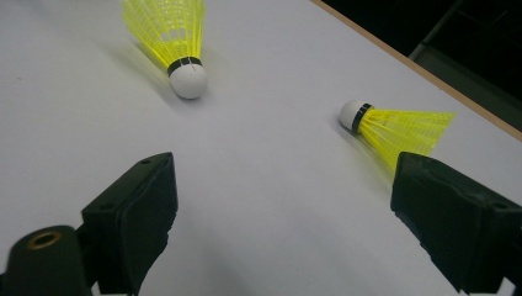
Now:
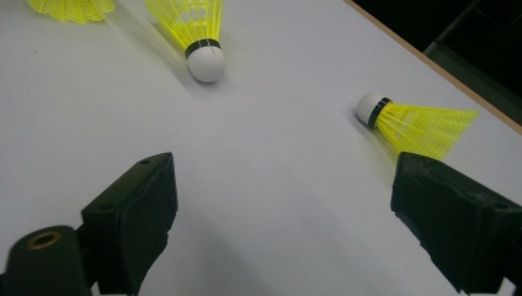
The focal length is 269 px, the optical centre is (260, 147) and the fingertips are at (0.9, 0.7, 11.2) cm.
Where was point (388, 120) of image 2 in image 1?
[370, 125]
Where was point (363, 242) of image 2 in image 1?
[357, 247]
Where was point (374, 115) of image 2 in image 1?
[357, 121]
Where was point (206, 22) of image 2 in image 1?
[186, 41]
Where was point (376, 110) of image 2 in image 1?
[358, 116]
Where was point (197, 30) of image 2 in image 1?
[178, 49]
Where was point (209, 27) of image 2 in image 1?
[190, 46]
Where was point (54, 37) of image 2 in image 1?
[37, 64]
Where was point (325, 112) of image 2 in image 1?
[309, 121]
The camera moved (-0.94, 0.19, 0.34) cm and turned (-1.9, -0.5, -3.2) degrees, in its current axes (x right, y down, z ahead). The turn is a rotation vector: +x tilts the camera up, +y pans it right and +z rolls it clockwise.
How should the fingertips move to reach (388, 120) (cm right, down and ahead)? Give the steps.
In image 1: (370, 125)
Lens distortion: small
Corrected for the turn = (370, 125) rotated by (1.9, 0.5, 3.2) degrees = (374, 122)
Disparity in x = 374 - 388 = -14 px
Pixels from centre = 374 - 260 = 114 px
Depth = (focal length * move right - pixels from centre * move ahead) / disparity = (269 * (-0.94) - 114 * 0.34) / (-14) = (-252.86 - 38.76) / (-14) = -291.62 / (-14) = 20.8 cm
Right of the camera = (x - centre x) * depth / focal length = (388 - 260) * 20.8 / 269 = 9.9 cm
Down from the camera = (y - centre y) * depth / focal length = (120 - 147) * 20.8 / 269 = -2.1 cm
From the fingertips = (right, down, depth) - fingertips = (9.9, -2.1, 20.8) - (0.9, 0.7, 11.2) = (9.0, -2.8, 9.6) cm
Would the fingertips close on that exact spot? no
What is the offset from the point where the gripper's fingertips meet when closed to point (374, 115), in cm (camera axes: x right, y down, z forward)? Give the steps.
In image 1: (357, 121)
Lens distortion: small, but the parallax is too slight for a reliable depth
Depth ≈ 21.9 cm
Right of the camera ≈ 9.4 cm
Down from the camera ≈ -2.7 cm
From the fingertips = (right, down, depth) - fingertips = (9.4, -2.7, 21.9) - (0.9, 0.7, 11.2) = (8.5, -3.4, 10.7) cm
Would the fingertips close on that exact spot? no
